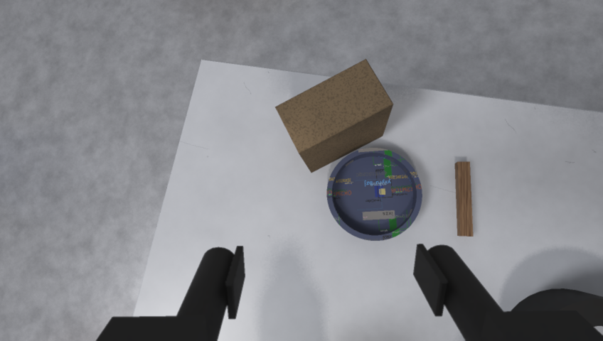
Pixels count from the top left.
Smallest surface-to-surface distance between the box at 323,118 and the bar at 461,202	7.1 cm
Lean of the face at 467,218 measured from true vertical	90 deg
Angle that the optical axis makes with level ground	77 deg
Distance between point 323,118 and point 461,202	15.2 cm
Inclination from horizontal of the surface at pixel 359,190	0 deg
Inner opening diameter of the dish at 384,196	7.5 cm
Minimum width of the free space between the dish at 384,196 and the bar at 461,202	3.4 cm
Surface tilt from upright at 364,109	90 deg
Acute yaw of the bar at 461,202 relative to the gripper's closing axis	87 deg
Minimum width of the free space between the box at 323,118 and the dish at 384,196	0.4 cm
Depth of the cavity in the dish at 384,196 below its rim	1.4 cm
